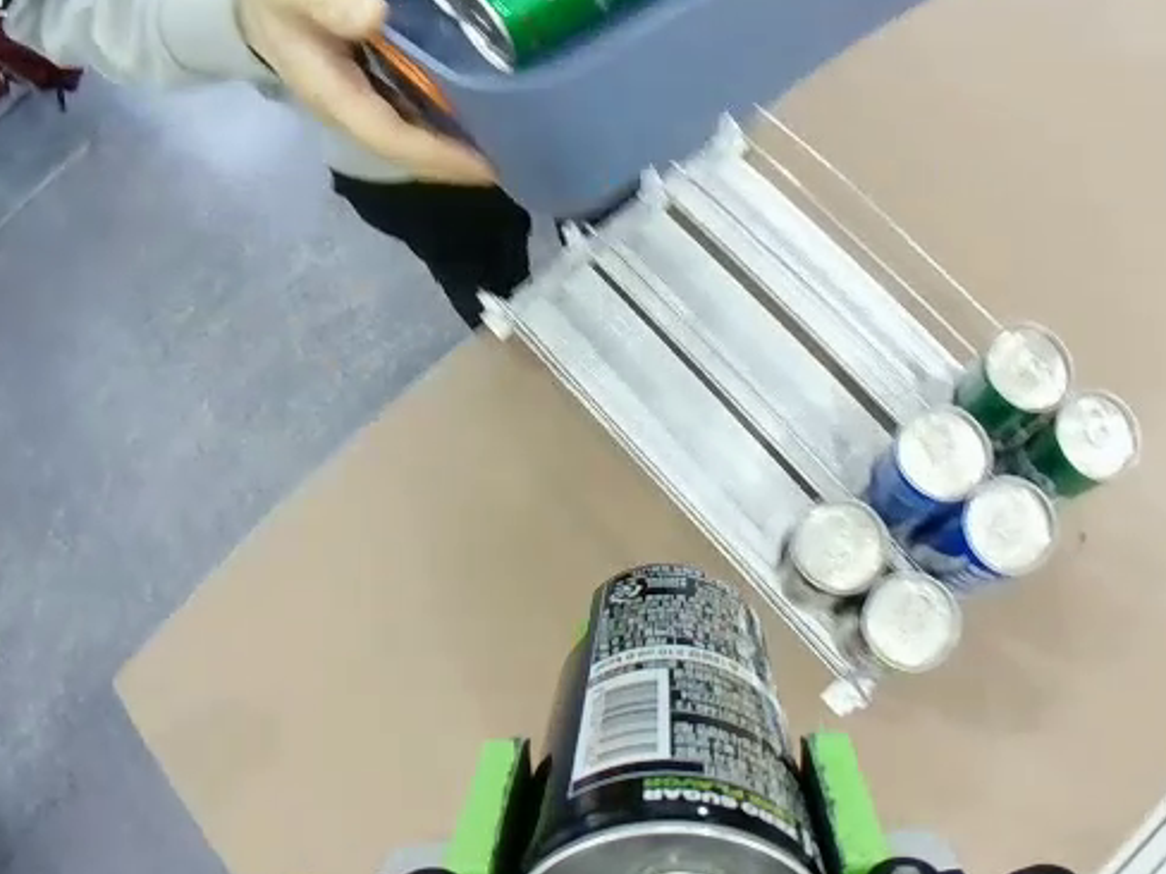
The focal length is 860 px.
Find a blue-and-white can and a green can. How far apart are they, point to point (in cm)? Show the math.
Blue-and-white can: pixel (935, 462), depth: about 43.7 cm
Green can: pixel (1088, 445), depth: about 43.3 cm
Gap in the image plane: about 9.1 cm
Depth gap = 43.7 - 43.3 = 0.4 cm
Total distance = sqrt(gap in the image plane^2 + depth gap^2) = sqrt(9.1^2 + 0.4^2) = 9.1 cm
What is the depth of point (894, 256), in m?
0.61
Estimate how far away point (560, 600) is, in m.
0.57
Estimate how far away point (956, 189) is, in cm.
61.9
